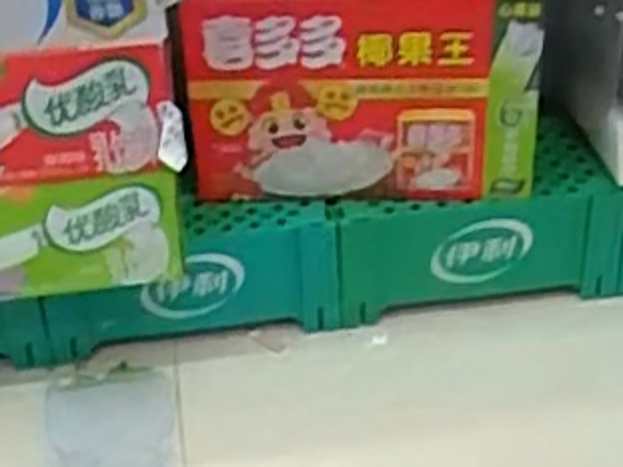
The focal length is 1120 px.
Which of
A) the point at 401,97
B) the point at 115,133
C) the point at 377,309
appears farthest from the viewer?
the point at 377,309

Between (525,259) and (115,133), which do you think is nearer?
(115,133)

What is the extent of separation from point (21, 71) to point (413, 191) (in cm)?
38.2

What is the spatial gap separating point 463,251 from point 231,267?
0.220 metres

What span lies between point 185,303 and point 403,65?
294 millimetres

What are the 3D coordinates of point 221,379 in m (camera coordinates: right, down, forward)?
(-0.083, 0.135, 1.037)

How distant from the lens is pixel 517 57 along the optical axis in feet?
3.168

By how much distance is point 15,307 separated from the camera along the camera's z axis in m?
0.997

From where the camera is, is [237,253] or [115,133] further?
[237,253]

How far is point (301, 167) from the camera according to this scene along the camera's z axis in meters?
1.023

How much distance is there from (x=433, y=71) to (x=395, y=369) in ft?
0.898

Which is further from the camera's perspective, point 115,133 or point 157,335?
point 157,335

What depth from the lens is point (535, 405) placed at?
0.987 meters

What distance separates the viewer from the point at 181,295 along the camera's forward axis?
3.327 ft

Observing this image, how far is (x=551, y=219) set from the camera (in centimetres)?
105.8

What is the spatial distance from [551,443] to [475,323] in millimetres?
144

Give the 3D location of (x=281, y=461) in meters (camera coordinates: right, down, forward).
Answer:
(-0.026, 0.199, 0.982)

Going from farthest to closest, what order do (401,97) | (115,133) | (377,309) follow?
(377,309)
(401,97)
(115,133)

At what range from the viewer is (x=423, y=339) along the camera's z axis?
3.430ft

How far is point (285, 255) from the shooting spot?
103.0cm

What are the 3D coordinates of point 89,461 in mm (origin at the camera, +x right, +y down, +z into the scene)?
(-191, 196, 967)

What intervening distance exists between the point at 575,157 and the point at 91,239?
0.482 meters

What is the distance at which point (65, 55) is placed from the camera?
831mm
